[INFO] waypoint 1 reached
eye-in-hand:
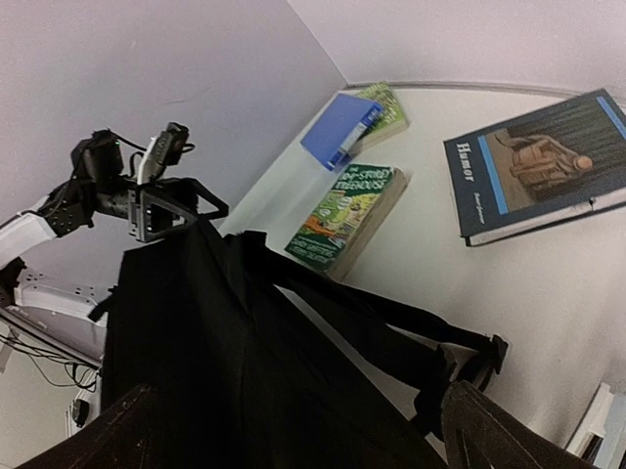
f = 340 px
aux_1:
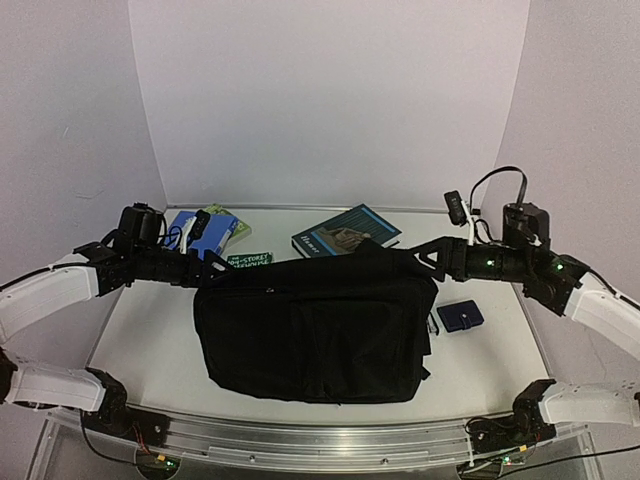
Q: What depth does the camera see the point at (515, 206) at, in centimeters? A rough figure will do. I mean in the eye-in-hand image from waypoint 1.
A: 34
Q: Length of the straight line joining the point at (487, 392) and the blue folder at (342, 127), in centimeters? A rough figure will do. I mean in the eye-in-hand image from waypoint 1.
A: 54
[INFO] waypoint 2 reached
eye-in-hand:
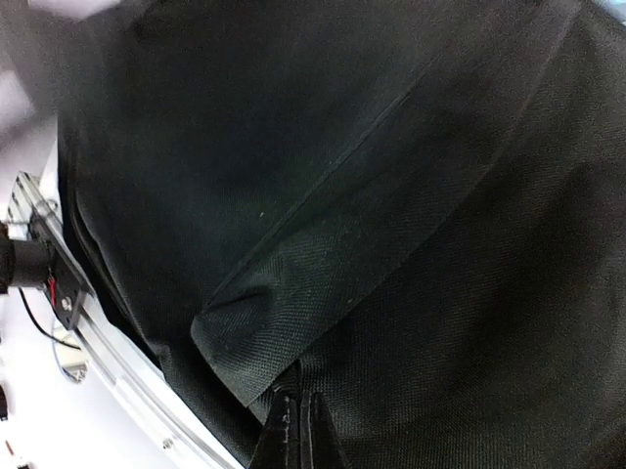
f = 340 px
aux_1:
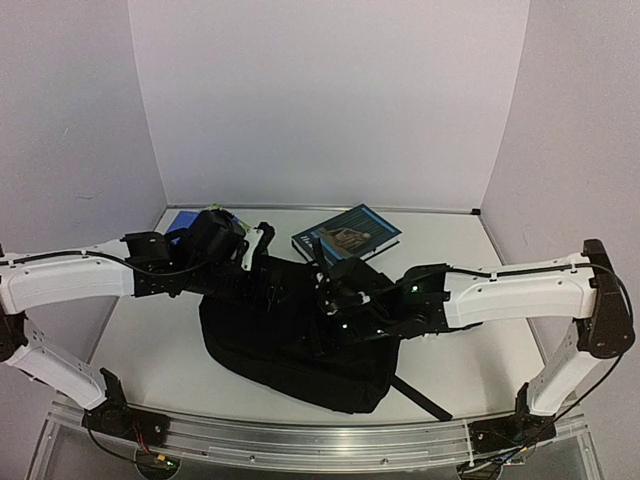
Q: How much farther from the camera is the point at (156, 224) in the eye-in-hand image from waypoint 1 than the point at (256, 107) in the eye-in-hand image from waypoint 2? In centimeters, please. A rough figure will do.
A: 21
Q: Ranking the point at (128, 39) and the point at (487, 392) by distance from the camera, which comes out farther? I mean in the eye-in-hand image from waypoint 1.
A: point at (128, 39)
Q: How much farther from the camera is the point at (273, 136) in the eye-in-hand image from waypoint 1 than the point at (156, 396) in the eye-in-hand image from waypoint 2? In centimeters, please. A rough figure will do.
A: 58
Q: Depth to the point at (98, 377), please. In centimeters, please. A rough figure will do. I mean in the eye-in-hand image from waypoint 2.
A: 31
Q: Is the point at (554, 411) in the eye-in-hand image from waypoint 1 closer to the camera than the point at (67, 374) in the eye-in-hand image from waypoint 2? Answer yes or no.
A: Yes
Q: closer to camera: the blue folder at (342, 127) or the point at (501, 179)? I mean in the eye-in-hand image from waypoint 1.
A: point at (501, 179)
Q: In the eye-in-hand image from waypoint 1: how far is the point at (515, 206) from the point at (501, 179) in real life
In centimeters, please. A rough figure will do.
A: 5
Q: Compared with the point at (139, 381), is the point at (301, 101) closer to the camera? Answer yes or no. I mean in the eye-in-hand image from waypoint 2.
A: Yes
